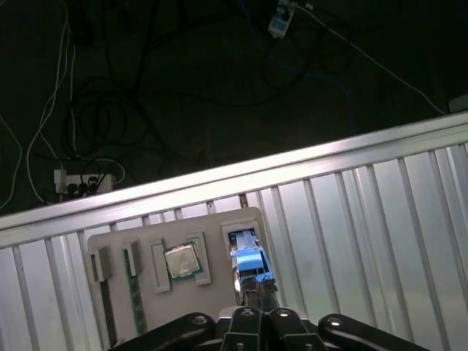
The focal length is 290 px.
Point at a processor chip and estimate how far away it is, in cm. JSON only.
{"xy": [183, 259], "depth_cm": 32.1}
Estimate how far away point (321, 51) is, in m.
1.16
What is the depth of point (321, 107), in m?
1.16
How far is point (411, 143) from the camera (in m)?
0.35
